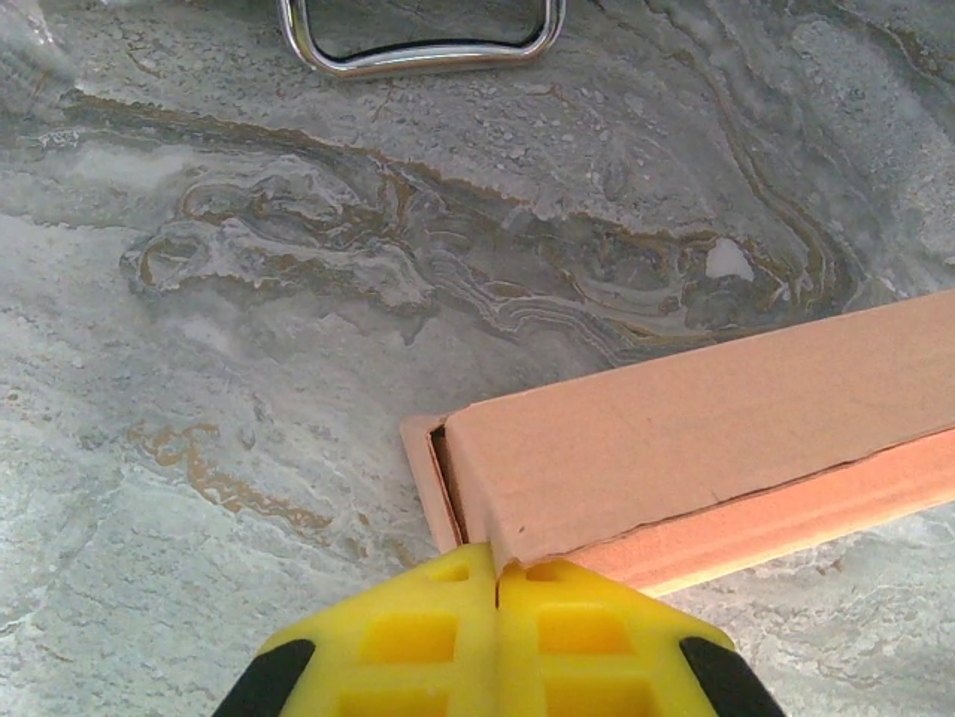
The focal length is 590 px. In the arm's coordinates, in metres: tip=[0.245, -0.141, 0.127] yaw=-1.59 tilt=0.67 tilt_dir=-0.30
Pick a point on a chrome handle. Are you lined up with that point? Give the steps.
Chrome handle: at (418, 53)
Spot straight below the gripper: (423, 522)
Offset right in the image ≈ -0.007 m
Offset up in the image ≈ 0.170 m
Image right, in the arm's axes = (cos(yaw), sin(yaw)) = (cos(-1.59), sin(-1.59)) = (-0.019, -1.000)
Image up, in the arm's axes = (-sin(yaw), cos(yaw)) = (1.000, -0.019)
Move = offset right × image right + offset up × image up = -0.007 × (-0.019, -1.000) + 0.170 × (1.000, -0.019) = (0.170, 0.004) m
Goal = tip + move = (0.245, -0.141) + (0.170, 0.004) = (0.415, -0.137) m
Length of the move = √(0.170² + 0.004²) = 0.170 m
Lined up (within 0.02 m)? 0.170 ≥ 0.02, so no
